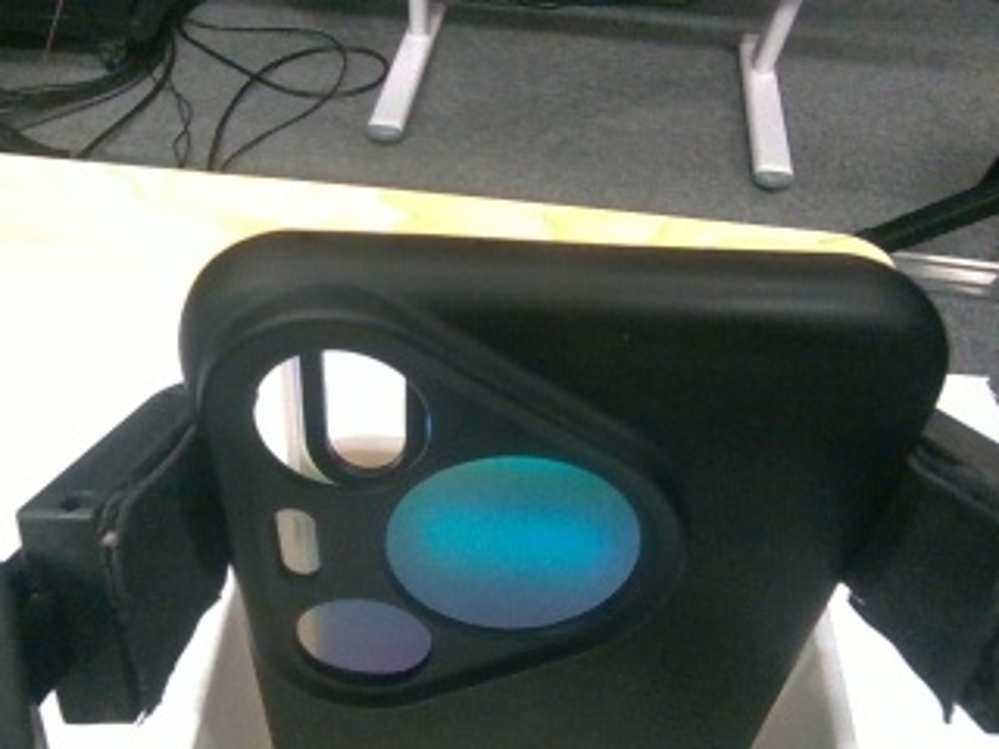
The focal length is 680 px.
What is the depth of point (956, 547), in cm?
6.8
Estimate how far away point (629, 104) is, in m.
1.453
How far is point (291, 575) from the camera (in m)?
0.084
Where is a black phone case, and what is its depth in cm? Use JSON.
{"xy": [575, 504], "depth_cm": 7.6}
